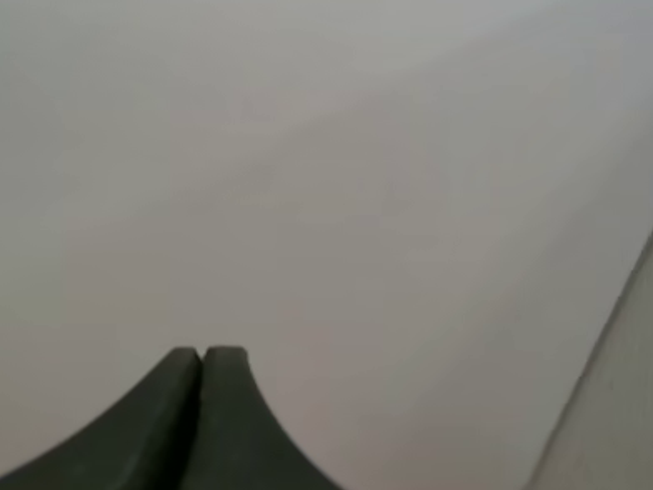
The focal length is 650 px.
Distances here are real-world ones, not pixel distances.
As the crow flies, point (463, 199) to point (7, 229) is 32.7 cm.
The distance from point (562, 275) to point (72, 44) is 41.2 cm.
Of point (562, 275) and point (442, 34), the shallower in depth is point (442, 34).
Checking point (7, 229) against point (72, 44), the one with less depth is point (72, 44).
